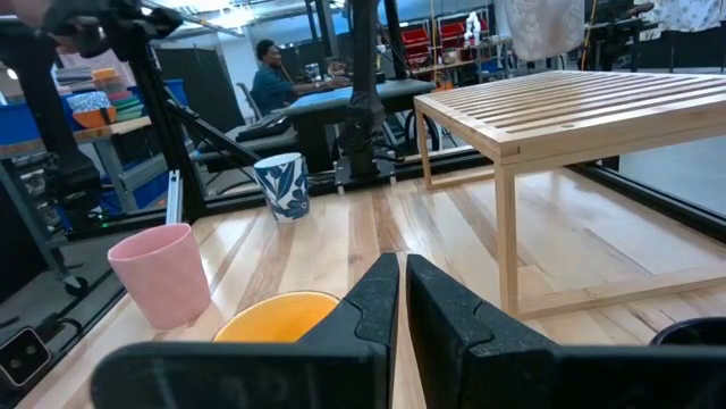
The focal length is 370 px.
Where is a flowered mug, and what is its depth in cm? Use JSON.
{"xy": [280, 170], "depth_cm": 62.3}
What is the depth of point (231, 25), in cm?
400.8
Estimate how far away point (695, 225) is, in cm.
42.5
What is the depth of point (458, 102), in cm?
48.9
